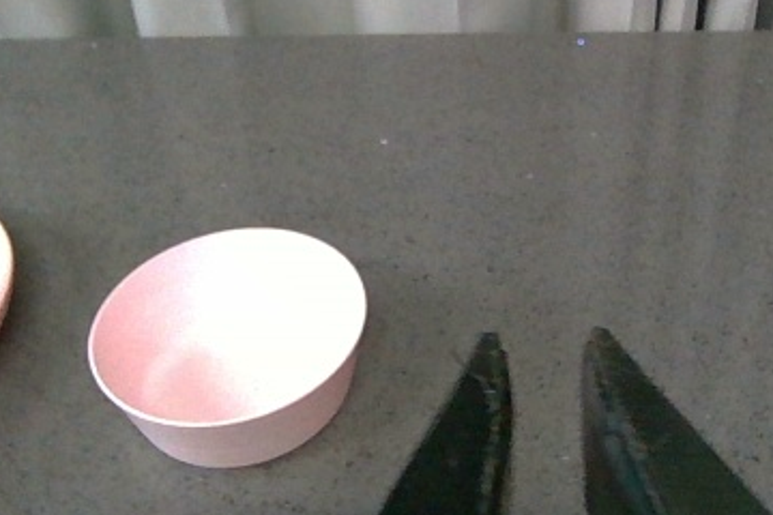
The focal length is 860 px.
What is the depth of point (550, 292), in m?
0.459
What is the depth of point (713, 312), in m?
0.446
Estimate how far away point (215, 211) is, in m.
0.526
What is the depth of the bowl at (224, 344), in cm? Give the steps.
Physical span ~ 12.1 cm
Edges: (143, 432), (330, 246)
Span in the image = sqrt((330 - 143)**2 + (432 - 246)**2) = 264 px
Distance = focal length * physical span / span in the image = 860 * 12.1 / 264 = 39.4 cm
